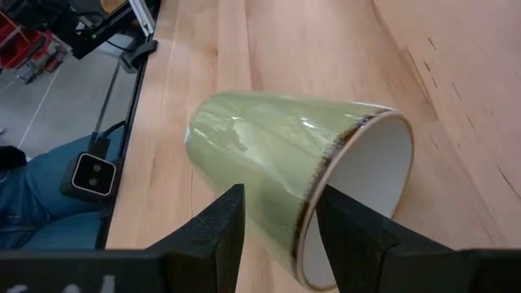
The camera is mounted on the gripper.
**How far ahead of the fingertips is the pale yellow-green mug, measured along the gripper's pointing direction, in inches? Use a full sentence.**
Projected onto the approach axis, the distance from the fingertips to the pale yellow-green mug comes to 0.2 in.

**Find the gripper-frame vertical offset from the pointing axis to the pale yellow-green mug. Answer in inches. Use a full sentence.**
In the wrist camera image, the vertical offset of the pale yellow-green mug from the gripper's pointing line is 0.7 in up.

